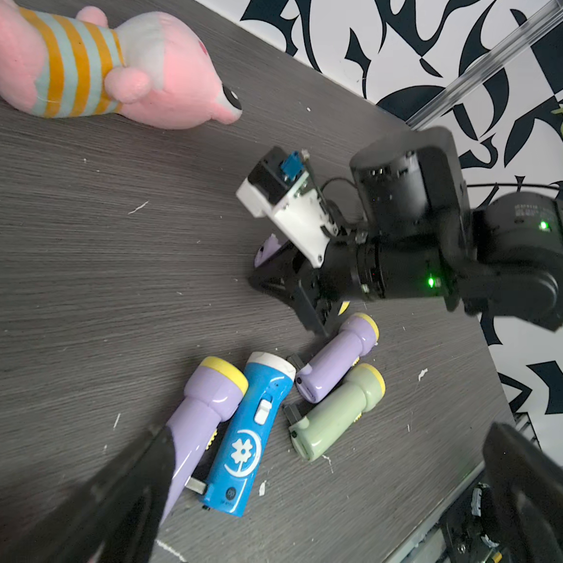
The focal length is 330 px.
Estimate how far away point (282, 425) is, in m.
0.334
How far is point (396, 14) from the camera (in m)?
0.633
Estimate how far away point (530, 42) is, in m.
0.751
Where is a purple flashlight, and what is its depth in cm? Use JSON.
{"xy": [320, 375], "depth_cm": 34.8}
